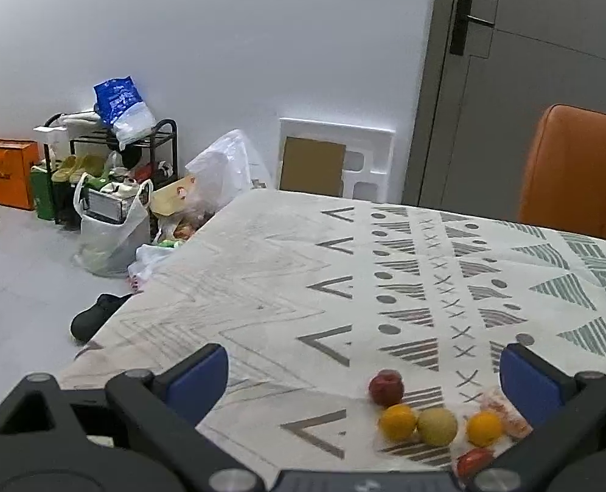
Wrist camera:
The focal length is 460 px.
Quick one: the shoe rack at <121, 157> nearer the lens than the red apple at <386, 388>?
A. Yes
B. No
B.
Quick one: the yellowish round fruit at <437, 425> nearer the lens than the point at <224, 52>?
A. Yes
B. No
A.
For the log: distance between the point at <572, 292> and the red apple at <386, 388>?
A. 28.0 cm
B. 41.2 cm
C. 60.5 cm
A.
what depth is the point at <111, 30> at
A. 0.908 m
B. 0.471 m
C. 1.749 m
C.
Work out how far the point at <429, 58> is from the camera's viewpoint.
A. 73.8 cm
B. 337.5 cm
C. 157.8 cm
C.
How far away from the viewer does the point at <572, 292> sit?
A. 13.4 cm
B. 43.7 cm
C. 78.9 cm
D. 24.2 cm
B.
